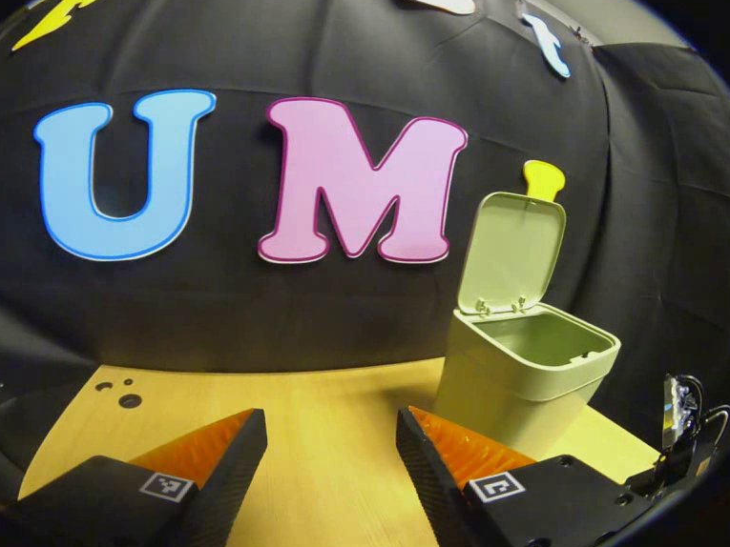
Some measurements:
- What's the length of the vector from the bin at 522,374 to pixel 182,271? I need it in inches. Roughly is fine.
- Roughly 20 in.
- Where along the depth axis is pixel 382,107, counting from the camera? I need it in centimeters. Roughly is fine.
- The camera is 44 cm from pixel 382,107.
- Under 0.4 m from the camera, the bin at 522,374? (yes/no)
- Yes.
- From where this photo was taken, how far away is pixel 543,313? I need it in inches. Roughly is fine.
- I'd say 18 in.
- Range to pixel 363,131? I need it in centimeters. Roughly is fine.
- Close to 45 cm.
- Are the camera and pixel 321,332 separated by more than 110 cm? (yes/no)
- No.
